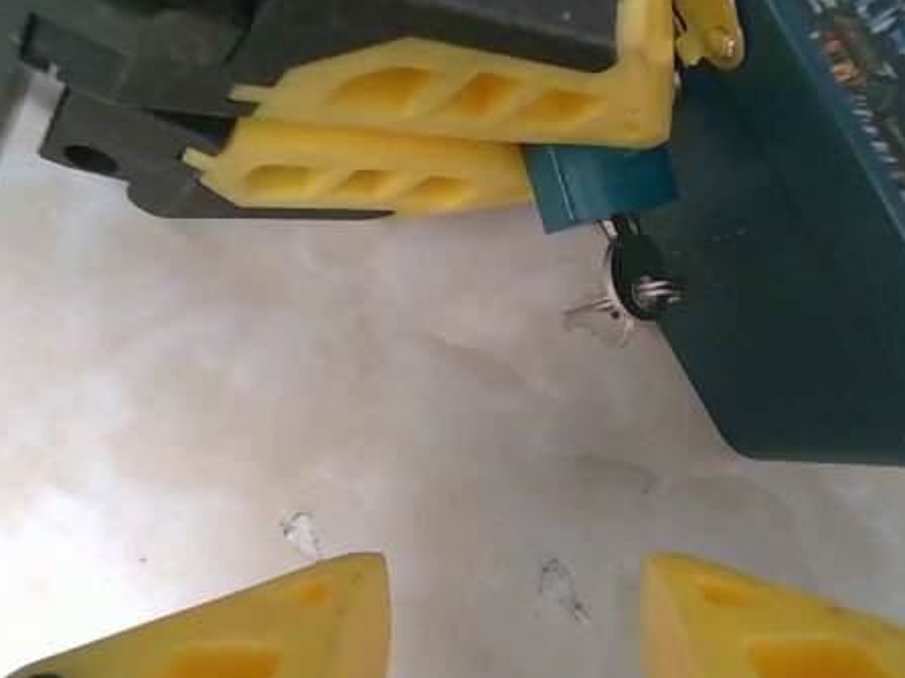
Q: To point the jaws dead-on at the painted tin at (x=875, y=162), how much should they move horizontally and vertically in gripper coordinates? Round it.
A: Right: 5 centimeters; up: 4 centimeters
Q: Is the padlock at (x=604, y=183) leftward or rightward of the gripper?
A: Right
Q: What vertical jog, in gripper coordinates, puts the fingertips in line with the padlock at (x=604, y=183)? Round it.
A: Up: 4 centimeters
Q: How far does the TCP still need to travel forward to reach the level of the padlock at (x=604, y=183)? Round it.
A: 4 centimeters
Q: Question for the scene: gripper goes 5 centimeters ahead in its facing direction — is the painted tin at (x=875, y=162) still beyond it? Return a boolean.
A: False
